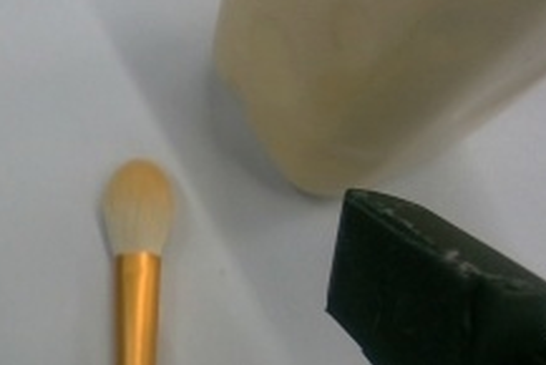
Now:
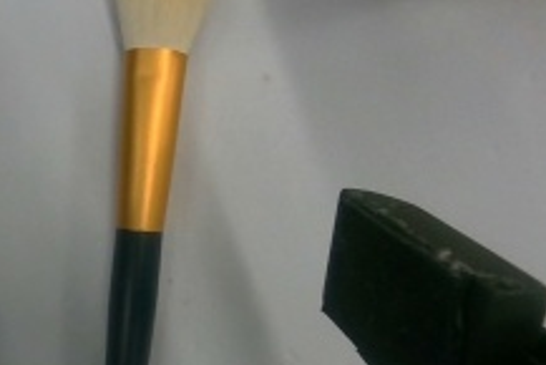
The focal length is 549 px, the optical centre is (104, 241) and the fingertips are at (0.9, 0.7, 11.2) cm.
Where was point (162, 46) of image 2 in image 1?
[141, 250]
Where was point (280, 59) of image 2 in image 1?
[231, 258]
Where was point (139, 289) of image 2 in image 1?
out of view
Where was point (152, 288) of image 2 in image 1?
out of view
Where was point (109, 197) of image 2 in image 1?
out of view
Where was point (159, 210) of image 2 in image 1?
out of view
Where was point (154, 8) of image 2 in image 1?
[133, 225]
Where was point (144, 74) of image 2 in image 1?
[129, 271]
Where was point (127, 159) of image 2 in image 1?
[120, 338]
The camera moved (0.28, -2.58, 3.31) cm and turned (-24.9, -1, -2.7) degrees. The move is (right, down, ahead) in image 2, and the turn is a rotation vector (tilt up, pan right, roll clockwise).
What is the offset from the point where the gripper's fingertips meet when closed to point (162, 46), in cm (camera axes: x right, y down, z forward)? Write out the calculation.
In image 1: (141, 250)
Lens distortion: small
Without the rotation = (141, 250) rotated by (24.9, 1, 2.7) degrees = (160, -1)
Disparity in y = -1 - 46 = -47 px
Pixels from centre = -1 - 241 = -242 px
Depth = (focal length * move down - pixels from centre * move ahead) / disparity = (549 * (-2.58) - (-242) * 3.31) / (-47) = (-1416.42 - (-801.02)) / (-47) = -615.4 / (-47) = 13.1 cm
Right of the camera = (x - centre x) * depth / focal length = (162 - 104) * 13.1 / 549 = 1.4 cm
Down from the camera = (y - centre y) * depth / focal length = (46 - 241) * 13.1 / 549 = -4.7 cm
Offset = (right, down, depth) - fingertips = (1.4, -4.7, 13.1) - (0.9, 0.7, 11.2) = (0.5, -5.4, 1.9) cm
Is that point where the fingertips would close? no
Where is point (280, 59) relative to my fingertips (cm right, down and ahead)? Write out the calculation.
In image 1: (231, 258)
Lens distortion: small
Without the rotation = (231, 258) rotated by (24.9, 1, 2.7) degrees = (257, 13)
Disparity in y = 13 - 59 = -46 px
Pixels from centre = 13 - 241 = -228 px
Depth = (focal length * move down - pixels from centre * move ahead) / disparity = (549 * (-2.58) - (-228) * 3.31) / (-46) = (-1416.42 - (-754.68)) / (-46) = -661.74 / (-46) = 14.4 cm
Right of the camera = (x - centre x) * depth / focal length = (280 - 104) * 14.4 / 549 = 4.6 cm
Down from the camera = (y - centre y) * depth / focal length = (59 - 241) * 14.4 / 549 = -4.8 cm
Offset = (right, down, depth) - fingertips = (4.6, -4.8, 14.4) - (0.9, 0.7, 11.2) = (3.7, -5.5, 3.2) cm
Is that point where the fingertips would close? no
